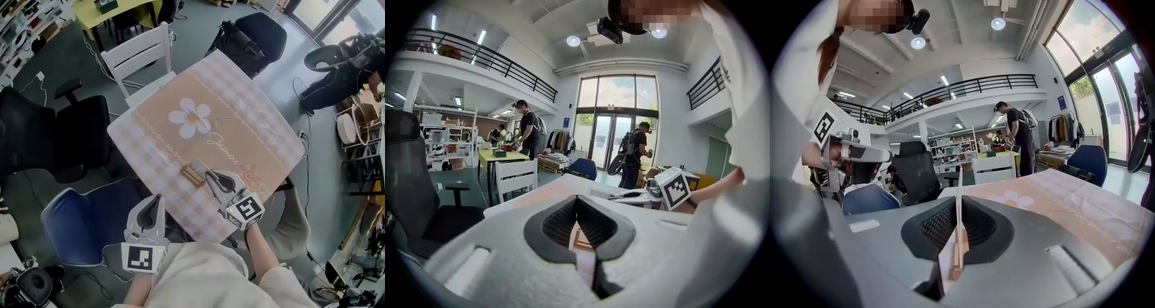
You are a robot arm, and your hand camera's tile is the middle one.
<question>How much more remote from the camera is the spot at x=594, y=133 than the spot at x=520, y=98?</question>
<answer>1.30 meters</answer>
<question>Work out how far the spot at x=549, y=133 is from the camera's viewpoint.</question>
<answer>4.43 meters</answer>
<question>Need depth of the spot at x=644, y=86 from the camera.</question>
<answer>2.77 meters</answer>
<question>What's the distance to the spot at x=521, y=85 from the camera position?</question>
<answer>2.39 meters</answer>
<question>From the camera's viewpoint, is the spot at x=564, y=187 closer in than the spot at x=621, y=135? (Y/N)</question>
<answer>Y</answer>
